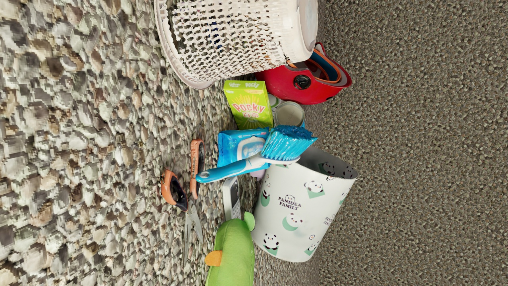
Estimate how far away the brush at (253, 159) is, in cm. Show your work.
Edge pixels: (196, 174), (307, 148)
Real size parallel to the image plane ≈ 22.2 cm
Size in the image = sqrt((307 - 196)^2 + (174 - 148)^2) = 114 px
Focal length ≈ 360 px
Distance from the camera = focal length * real size / size in the image = 360 * 22.2 / 114 = 70.1 cm
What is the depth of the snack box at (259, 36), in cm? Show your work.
Edge pixels: (258, 16), (257, 54)
Real size parallel to the image plane ≈ 10.2 cm
Size in the image = sqrt((258 - 257)^2 + (54 - 16)^2) = 38 px
Distance from the camera = focal length * real size / size in the image = 360 * 10.2 / 38 = 96.6 cm
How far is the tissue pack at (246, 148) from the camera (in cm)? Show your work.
Edge pixels: (216, 164), (270, 164)
Real size parallel to the image plane ≈ 11.2 cm
Size in the image = 270 - 216 = 54 px
Distance from the camera = focal length * real size / size in the image = 360 * 11.2 / 54 = 74.7 cm
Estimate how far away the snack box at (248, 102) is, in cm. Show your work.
Edge pixels: (225, 81), (273, 126)
Real size parallel to the image plane ≈ 14.3 cm
Size in the image = sqrt((273 - 225)^2 + (126 - 81)^2) = 66 px
Distance from the camera = focal length * real size / size in the image = 360 * 14.3 / 66 = 78.0 cm
